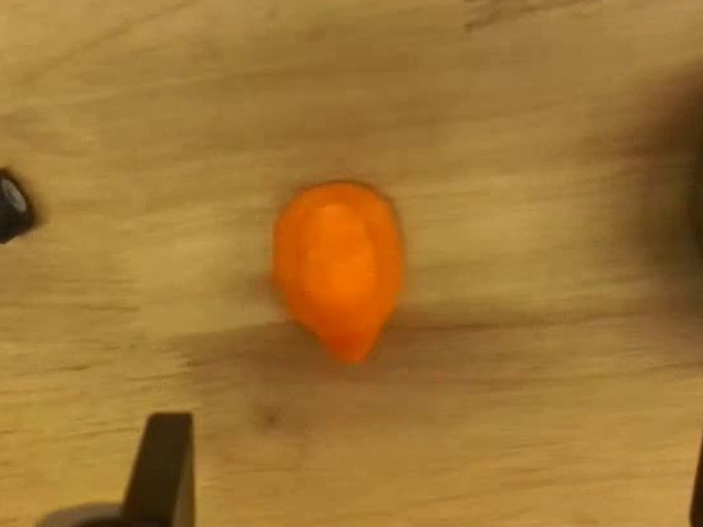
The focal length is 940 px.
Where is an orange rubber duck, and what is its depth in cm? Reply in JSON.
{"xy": [335, 225], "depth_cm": 26.0}
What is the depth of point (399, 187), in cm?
28.2
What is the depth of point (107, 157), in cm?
28.4
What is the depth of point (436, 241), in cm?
28.7
